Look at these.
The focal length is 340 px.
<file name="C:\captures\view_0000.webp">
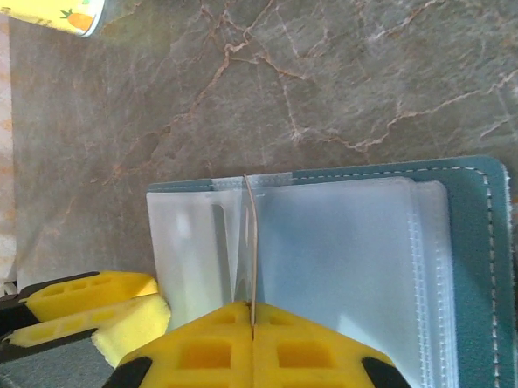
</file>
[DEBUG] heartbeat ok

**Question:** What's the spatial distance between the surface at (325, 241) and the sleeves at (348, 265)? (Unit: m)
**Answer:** ~0.010 metres

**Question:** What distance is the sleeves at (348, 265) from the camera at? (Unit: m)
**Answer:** Around 0.099 metres.

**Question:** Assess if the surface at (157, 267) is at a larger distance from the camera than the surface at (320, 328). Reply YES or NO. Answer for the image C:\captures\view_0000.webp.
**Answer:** YES

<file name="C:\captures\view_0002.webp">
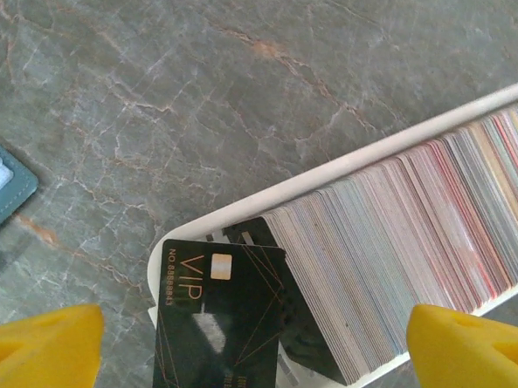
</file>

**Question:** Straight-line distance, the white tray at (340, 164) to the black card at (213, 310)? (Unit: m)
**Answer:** Somewhere around 0.091 metres.

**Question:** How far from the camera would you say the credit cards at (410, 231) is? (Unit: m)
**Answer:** Roughly 0.162 metres from the viewpoint.

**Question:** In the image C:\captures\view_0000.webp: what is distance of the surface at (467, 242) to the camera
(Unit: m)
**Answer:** Maybe 0.080 metres.

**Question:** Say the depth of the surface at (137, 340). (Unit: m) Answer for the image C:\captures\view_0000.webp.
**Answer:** Its depth is about 0.150 metres.

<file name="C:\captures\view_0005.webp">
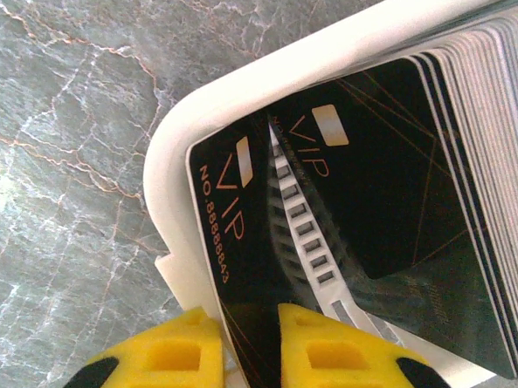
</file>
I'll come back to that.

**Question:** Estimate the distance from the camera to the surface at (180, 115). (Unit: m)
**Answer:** Roughly 0.066 metres from the viewpoint.

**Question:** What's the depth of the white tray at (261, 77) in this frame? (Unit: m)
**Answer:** Roughly 0.067 metres.

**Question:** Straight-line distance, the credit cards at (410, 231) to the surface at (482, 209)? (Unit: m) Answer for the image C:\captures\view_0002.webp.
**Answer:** It comes to 0.043 metres.

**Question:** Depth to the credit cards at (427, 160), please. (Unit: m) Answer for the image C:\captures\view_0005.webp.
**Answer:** 0.066 metres from the camera.

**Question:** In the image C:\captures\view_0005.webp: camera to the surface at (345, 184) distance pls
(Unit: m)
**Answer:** It's roughly 0.091 metres from the lens.

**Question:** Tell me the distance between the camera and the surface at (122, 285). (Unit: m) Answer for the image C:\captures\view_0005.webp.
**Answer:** Estimated at 0.117 metres.

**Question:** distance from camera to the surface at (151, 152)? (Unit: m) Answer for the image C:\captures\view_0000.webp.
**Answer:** Roughly 0.194 metres from the viewpoint.

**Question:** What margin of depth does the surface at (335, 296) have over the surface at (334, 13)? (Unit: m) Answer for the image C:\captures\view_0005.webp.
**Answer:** I'd say 0.023 metres.

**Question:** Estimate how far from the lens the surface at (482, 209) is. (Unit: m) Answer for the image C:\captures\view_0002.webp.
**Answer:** The depth is 0.172 metres.

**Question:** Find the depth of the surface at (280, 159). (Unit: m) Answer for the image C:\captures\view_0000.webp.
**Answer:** It's 0.127 metres away.

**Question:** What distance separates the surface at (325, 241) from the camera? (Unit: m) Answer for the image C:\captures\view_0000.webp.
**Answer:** The surface at (325, 241) sits about 0.104 metres away.

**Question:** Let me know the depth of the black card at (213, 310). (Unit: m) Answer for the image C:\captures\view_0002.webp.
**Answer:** Close to 0.146 metres.

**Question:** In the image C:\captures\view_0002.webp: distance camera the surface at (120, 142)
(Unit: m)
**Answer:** 0.192 metres, roughly.

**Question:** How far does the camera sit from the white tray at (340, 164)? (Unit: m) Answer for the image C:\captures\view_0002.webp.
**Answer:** Roughly 0.171 metres from the viewpoint.

